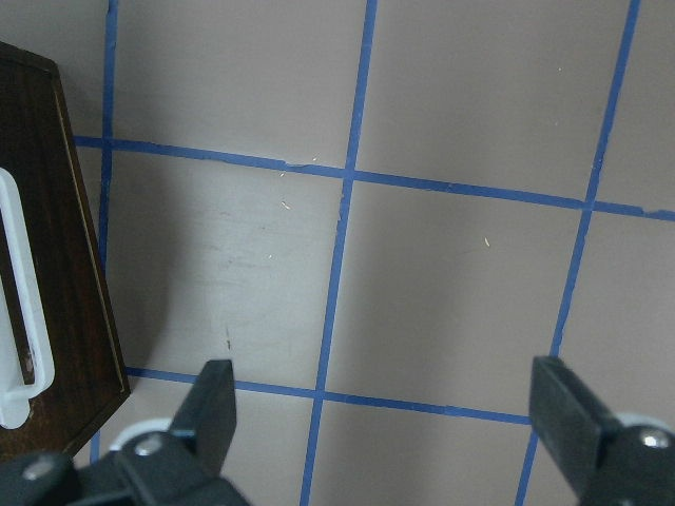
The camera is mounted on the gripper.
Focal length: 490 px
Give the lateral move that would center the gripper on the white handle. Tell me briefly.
25 cm left.
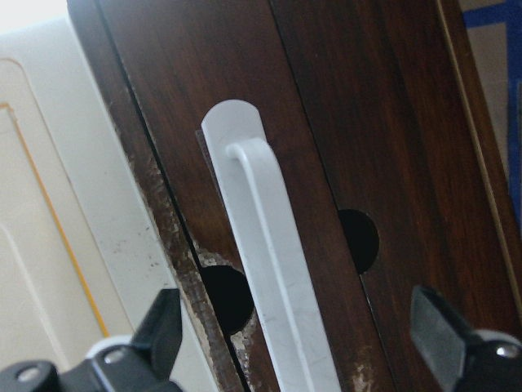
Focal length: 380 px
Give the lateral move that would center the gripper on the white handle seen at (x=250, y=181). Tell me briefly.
2 cm left.
